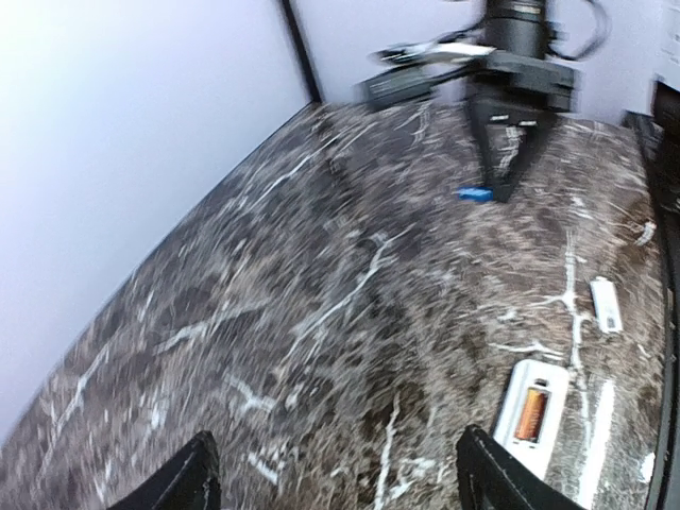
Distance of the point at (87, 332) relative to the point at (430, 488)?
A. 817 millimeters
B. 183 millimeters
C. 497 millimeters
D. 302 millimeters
C
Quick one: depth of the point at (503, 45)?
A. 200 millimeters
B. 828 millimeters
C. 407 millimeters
A
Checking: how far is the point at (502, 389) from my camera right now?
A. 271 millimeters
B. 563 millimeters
A
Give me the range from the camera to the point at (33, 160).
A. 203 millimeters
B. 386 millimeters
B
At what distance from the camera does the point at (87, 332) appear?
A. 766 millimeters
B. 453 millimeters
B
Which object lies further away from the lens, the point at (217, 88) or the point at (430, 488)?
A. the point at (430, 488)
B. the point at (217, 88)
B
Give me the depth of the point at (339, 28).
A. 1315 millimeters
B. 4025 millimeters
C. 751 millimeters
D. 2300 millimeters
C
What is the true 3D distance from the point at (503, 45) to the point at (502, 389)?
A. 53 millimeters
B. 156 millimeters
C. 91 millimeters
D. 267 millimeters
D
